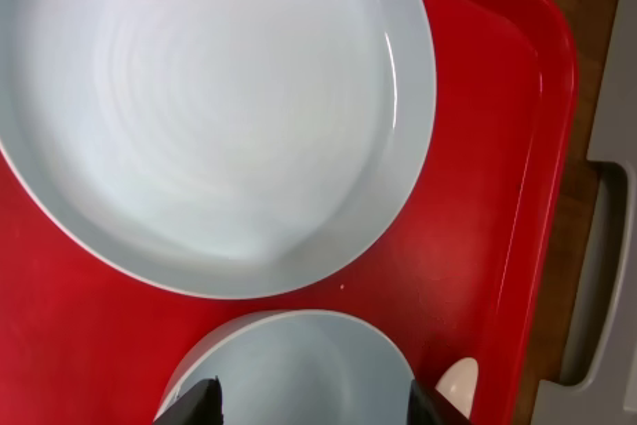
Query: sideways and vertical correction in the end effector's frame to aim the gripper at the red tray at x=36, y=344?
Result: Shift 4.4 in to the left and 1.6 in down.
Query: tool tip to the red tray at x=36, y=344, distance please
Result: Around 5.4 in to the red tray at x=36, y=344.
